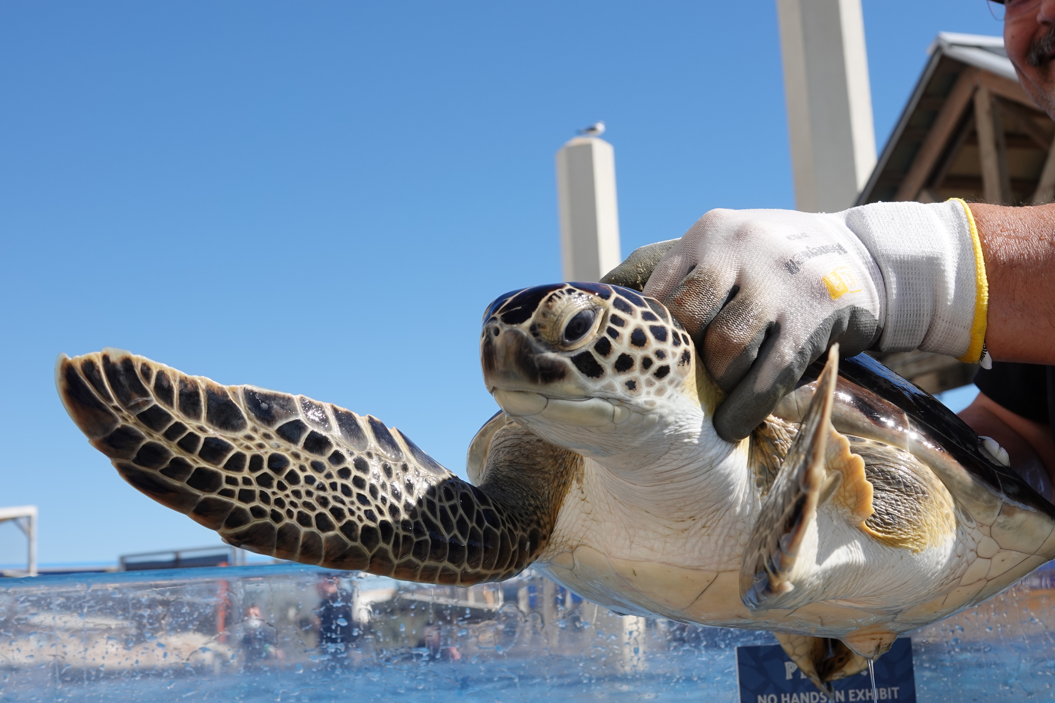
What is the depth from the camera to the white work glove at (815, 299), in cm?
70.0
